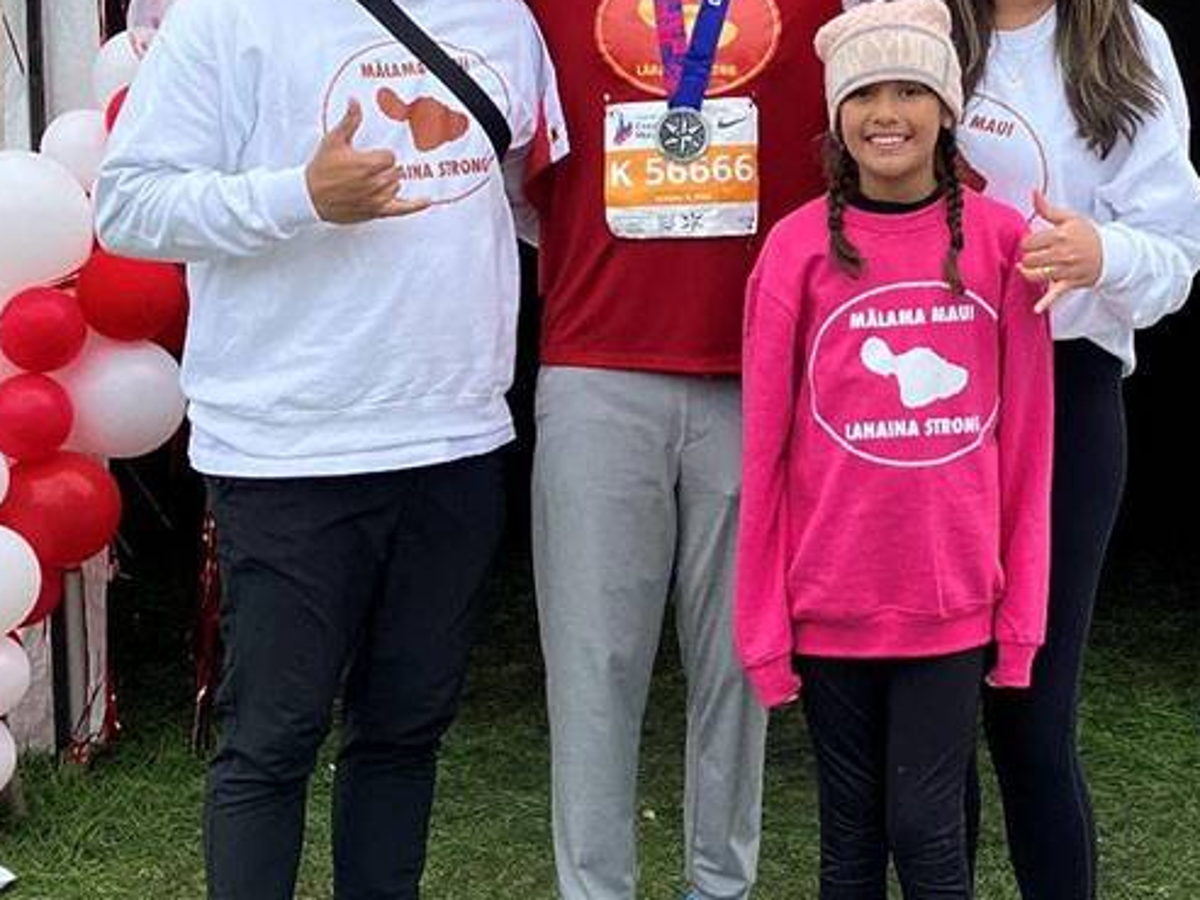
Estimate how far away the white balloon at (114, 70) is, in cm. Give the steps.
Edge pixels: (129, 31), (98, 107)
Actual size ~ 12.7 cm
Size in the image = sqrt((129 - 98)**2 + (107 - 31)**2) = 82 px
Focal length ~ 2300 px
Distance from the camera = focal length * actual size / size in the image = 2300 * 12.7 / 82 = 356.2 cm
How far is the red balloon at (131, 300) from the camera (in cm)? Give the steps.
Edge pixels: (74, 288), (188, 314)
Actual size ~ 17.9 cm
Size in the image = sqrt((188 - 74)**2 + (314 - 288)**2) = 117 px
Distance from the camera = focal length * actual size / size in the image = 2300 * 17.9 / 117 = 351.9 cm
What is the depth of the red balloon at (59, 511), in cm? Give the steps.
Edge pixels: (0, 513), (120, 513)
Actual size ~ 18.7 cm
Size in the image = 120 - 0 = 120 px
Distance from the camera = focal length * actual size / size in the image = 2300 * 18.7 / 120 = 358.4 cm
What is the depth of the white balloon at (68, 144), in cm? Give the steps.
Edge pixels: (83, 108), (83, 188)
Actual size ~ 12.4 cm
Size in the image = 188 - 108 = 80 px
Distance from the camera = focal length * actual size / size in the image = 2300 * 12.4 / 80 = 356.5 cm
